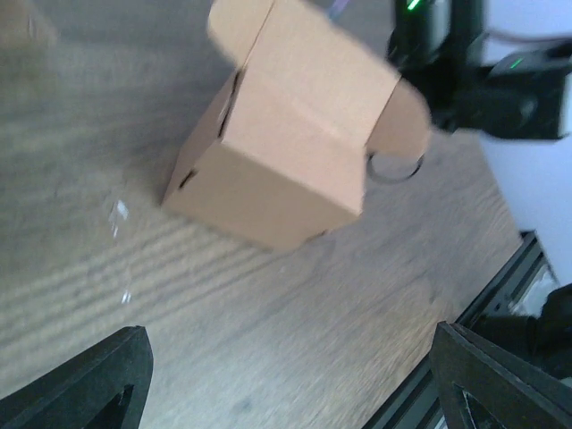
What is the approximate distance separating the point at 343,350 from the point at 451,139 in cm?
41.2

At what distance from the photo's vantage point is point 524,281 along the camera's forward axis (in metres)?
0.579

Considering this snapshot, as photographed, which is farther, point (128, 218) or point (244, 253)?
point (244, 253)

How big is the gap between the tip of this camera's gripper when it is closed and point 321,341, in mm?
243

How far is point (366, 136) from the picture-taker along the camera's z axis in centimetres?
27.9

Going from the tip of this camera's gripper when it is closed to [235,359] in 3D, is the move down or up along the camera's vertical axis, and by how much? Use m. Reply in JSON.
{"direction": "down", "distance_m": 0.077}

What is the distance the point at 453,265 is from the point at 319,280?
0.241 meters

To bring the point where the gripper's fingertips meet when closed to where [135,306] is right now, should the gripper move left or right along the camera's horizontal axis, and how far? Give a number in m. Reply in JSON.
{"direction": "left", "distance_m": 0.108}

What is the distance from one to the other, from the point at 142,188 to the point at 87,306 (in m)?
0.092

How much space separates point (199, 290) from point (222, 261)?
3.1 centimetres

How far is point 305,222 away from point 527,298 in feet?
1.671

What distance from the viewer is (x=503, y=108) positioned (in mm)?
267

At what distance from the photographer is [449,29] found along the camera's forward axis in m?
0.280

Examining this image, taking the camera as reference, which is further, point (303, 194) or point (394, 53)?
point (394, 53)

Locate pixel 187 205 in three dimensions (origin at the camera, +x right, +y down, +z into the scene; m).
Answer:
(-0.076, -0.009, 0.261)

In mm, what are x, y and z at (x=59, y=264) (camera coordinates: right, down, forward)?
(-149, 30, 224)

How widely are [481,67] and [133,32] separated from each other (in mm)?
296

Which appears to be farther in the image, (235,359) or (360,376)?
(360,376)

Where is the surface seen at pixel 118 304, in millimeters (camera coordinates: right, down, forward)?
(-117, 59, 238)

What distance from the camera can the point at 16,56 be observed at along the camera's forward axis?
9.53 inches

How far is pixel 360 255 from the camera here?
382 millimetres

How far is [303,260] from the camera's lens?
337 mm

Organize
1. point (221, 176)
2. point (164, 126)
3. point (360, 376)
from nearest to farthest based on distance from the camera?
1. point (221, 176)
2. point (164, 126)
3. point (360, 376)

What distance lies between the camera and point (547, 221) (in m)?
0.640

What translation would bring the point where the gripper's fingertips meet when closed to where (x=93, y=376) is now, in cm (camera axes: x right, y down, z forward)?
(-3.9, -0.3, -2.7)

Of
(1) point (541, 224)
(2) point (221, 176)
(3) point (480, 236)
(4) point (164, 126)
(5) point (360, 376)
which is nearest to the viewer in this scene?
(2) point (221, 176)

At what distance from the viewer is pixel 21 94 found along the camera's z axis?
0.238m
